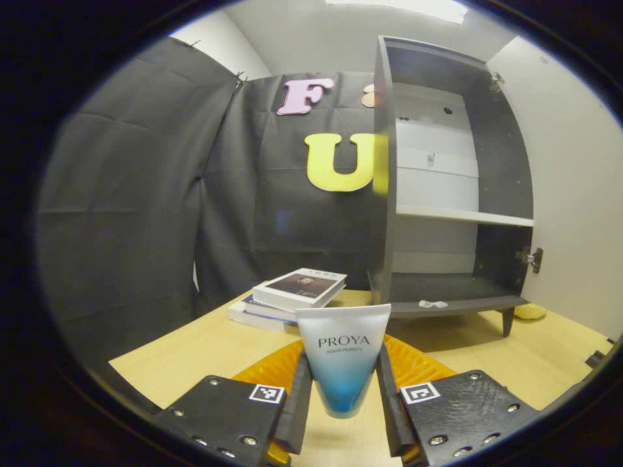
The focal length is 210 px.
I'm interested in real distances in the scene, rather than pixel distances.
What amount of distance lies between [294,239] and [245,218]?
0.182 m

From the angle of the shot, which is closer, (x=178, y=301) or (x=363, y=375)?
(x=363, y=375)

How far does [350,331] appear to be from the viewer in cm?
10.5

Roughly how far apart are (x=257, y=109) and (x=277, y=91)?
0.107 meters

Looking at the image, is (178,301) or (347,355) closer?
(347,355)

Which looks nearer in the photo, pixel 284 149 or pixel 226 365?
pixel 226 365

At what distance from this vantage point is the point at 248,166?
62.7 cm

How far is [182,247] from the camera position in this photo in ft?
2.303

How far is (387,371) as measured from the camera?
0.083m

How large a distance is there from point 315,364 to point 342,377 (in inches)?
0.84

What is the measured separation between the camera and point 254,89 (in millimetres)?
608

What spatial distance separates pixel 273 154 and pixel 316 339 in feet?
1.947

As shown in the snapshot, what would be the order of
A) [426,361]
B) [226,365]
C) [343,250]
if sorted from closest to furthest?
[426,361], [226,365], [343,250]

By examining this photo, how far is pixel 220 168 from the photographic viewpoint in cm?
65.2

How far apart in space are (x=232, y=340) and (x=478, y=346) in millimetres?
360

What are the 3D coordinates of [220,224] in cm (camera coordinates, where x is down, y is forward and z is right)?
(-3.5, 68.1, -32.2)

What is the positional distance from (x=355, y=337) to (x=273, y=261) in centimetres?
51.4

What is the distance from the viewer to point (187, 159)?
666 millimetres

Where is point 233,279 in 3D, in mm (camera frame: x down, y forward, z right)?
(182, 685, -279)

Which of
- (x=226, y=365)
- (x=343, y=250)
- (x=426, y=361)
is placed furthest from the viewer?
(x=343, y=250)

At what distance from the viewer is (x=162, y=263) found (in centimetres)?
68.3

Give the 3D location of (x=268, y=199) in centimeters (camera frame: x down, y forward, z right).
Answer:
(-11.2, 59.1, -12.7)

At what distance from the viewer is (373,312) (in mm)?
106
